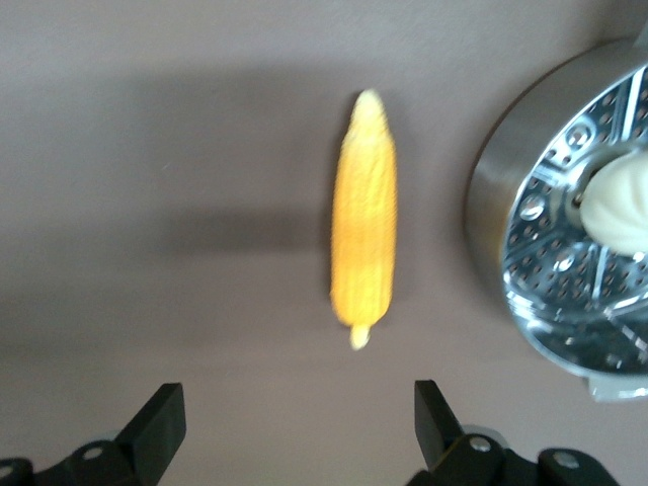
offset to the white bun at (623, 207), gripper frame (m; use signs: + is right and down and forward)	0.226, -0.073, 0.123
